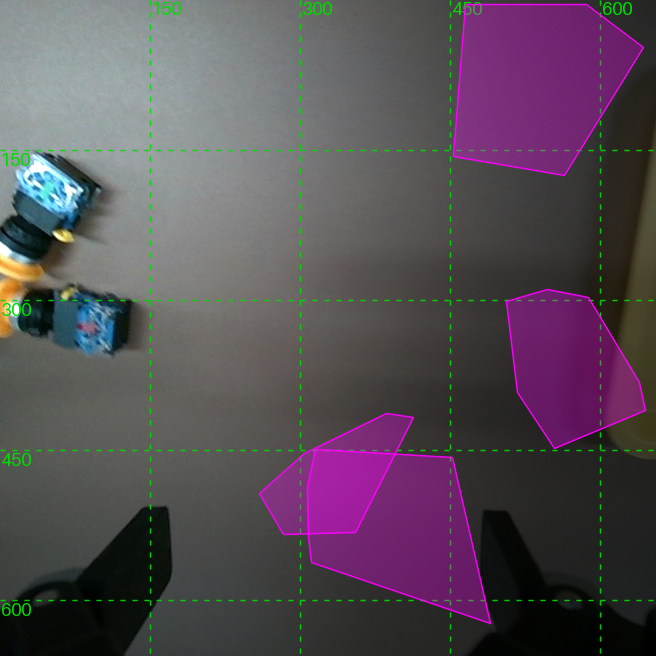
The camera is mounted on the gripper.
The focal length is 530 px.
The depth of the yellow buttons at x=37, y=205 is 0.318 meters.
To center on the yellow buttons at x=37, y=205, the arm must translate left.
